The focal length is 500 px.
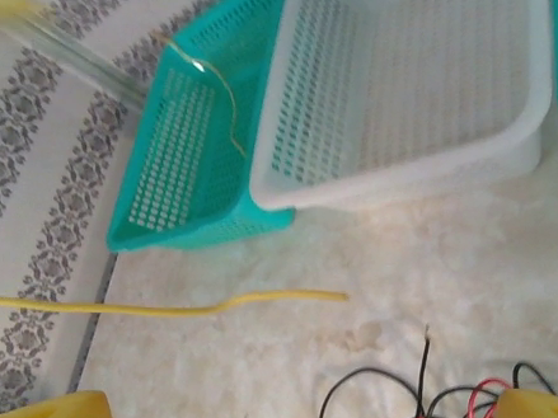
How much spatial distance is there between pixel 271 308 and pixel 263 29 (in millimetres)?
385

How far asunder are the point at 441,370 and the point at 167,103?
53.5cm

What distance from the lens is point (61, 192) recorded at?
87.0cm

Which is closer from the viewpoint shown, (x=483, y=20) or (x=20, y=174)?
(x=483, y=20)

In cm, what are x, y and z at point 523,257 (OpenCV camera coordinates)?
(18.5, 3.7, 36.9)

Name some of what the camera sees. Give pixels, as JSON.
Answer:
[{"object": "yellow cable", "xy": [146, 310]}]

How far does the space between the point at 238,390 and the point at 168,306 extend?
19.6cm

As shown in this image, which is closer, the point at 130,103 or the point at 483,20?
the point at 483,20

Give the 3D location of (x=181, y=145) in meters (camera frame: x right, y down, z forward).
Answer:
(-0.140, -0.091, 0.729)

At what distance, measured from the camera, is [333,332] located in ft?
1.53

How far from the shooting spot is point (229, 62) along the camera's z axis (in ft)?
2.50

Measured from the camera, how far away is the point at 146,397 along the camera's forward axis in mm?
627

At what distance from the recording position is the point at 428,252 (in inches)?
16.86

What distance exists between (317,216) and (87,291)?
0.52 meters

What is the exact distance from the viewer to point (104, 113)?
37.43 inches

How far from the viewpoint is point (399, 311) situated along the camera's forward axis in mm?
424

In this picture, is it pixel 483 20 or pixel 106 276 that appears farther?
pixel 106 276

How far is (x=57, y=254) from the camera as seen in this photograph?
84.9 cm
